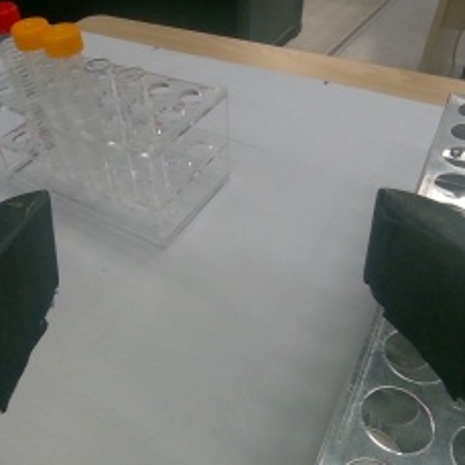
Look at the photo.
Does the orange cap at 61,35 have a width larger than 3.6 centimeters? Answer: no
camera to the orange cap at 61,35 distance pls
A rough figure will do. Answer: Around 23 centimeters.
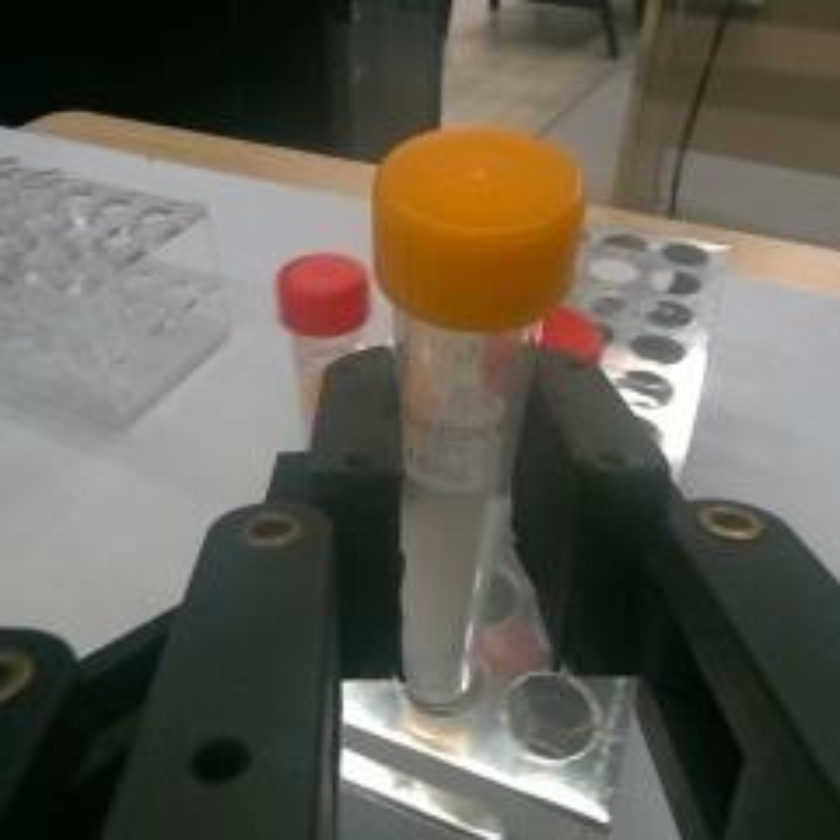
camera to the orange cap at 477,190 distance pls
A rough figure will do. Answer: Around 7 centimeters.
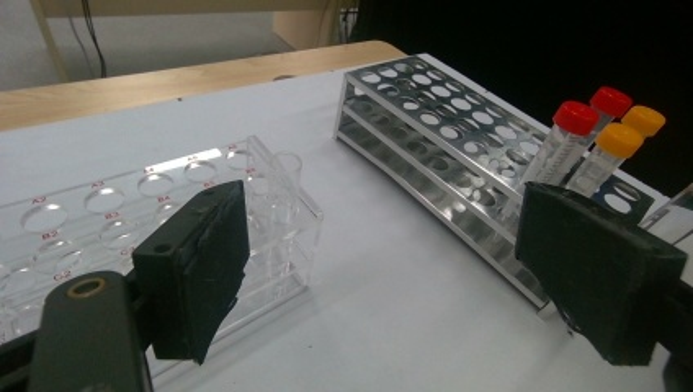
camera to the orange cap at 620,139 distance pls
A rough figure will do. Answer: Around 20 centimeters.
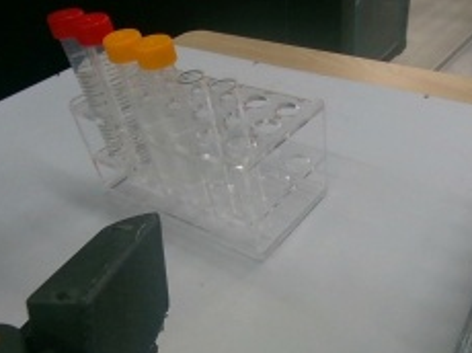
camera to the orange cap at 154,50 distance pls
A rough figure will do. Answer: Around 23 centimeters.
